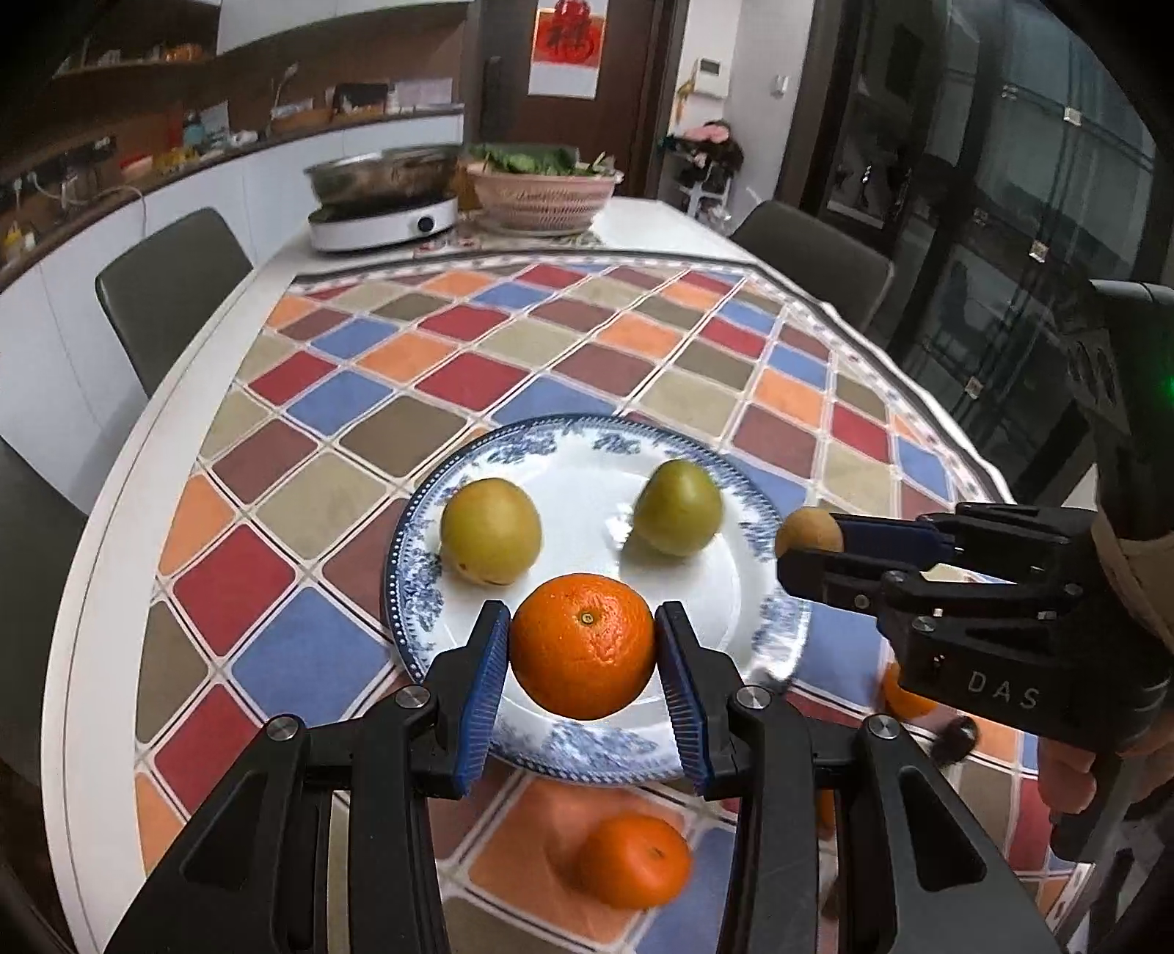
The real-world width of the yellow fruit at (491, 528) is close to 2 in.
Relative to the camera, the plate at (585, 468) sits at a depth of 11 in.
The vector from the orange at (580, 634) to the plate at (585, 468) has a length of 7 in.
